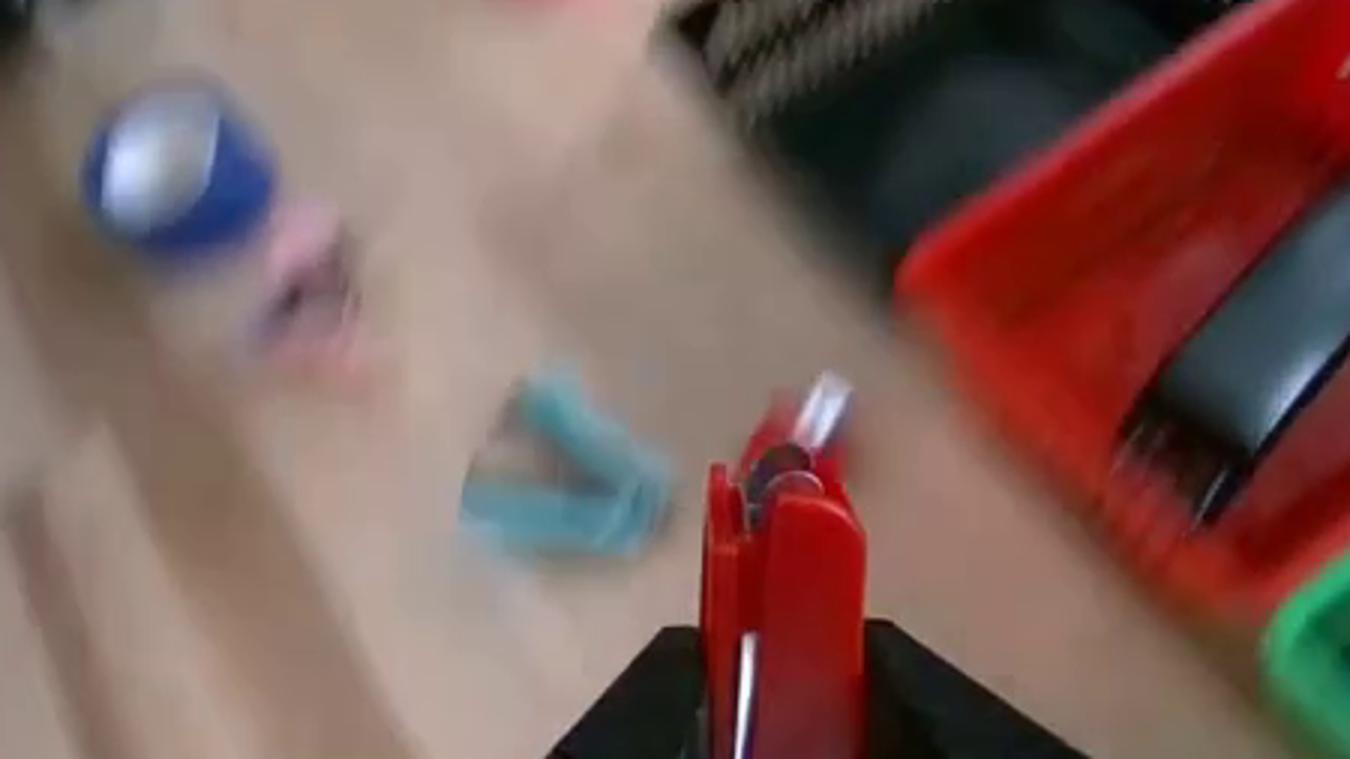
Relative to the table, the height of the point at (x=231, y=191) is 16 mm.
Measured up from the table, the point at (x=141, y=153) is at 21 mm.
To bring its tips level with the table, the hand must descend 152 mm.
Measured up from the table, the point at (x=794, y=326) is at 0 mm.
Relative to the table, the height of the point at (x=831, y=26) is 23 mm.
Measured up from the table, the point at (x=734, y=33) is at 42 mm.
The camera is 260 mm above the table.
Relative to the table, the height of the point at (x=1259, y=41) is 53 mm.
